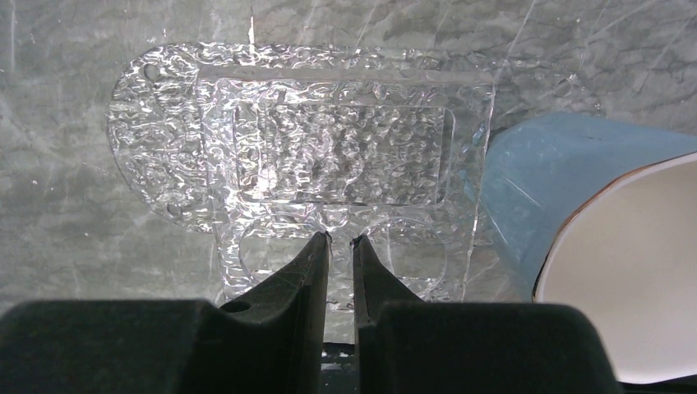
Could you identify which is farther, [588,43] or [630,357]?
[588,43]

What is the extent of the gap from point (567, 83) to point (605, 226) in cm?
8.1

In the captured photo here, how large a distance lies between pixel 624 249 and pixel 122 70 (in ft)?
0.907

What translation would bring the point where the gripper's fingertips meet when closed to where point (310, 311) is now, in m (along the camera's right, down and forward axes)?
(-0.005, 0.010, -0.061)

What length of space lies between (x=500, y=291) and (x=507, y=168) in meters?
0.122

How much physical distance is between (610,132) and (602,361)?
118 mm

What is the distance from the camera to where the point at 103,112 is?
211mm

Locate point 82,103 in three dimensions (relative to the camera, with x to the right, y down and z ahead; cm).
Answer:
(-16.2, -5.5, 21.0)

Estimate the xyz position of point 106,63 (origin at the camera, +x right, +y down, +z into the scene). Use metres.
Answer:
(-0.142, -0.075, 0.201)

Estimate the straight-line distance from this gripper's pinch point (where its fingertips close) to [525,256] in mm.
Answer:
70

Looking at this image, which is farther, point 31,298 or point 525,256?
point 31,298

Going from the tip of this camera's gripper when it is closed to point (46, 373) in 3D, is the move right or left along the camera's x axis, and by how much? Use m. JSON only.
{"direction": "left", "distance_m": 0.020}

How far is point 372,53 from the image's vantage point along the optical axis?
7.64 inches

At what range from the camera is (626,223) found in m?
0.164

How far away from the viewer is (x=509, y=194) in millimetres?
143

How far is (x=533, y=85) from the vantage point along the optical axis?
0.196 metres

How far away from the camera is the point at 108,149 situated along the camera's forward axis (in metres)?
0.220

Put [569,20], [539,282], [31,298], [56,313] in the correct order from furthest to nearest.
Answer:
[31,298], [569,20], [539,282], [56,313]

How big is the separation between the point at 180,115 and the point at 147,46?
0.040 metres

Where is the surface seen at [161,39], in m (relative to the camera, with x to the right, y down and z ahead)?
(-0.107, -0.086, 0.196)

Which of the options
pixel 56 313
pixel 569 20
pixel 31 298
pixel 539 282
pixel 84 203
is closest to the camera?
pixel 56 313

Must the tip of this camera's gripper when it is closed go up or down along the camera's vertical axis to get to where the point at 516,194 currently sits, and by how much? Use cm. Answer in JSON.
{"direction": "up", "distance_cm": 1.9}

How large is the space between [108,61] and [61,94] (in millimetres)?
38

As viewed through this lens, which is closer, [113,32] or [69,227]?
[113,32]

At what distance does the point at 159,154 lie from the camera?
0.719ft

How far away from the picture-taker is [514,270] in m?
0.130

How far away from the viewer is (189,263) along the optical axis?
246mm
